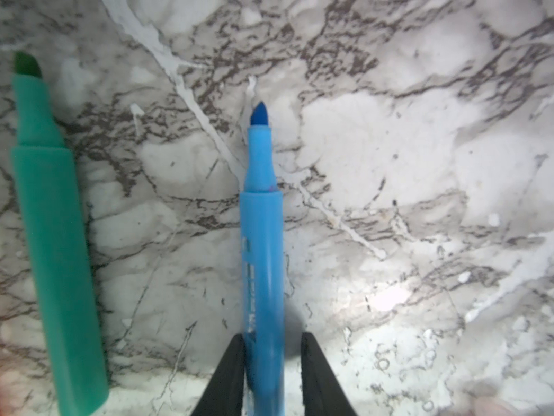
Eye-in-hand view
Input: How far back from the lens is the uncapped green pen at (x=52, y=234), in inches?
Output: roughly 2.9 in
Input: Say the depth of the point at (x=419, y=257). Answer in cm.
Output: roughly 9.3 cm
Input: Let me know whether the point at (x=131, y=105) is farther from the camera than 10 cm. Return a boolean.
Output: false
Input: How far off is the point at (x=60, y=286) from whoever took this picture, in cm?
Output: roughly 7.6 cm
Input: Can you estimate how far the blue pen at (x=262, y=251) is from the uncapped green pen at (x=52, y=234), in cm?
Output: roughly 6.9 cm
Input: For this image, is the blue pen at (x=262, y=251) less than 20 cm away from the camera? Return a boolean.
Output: true
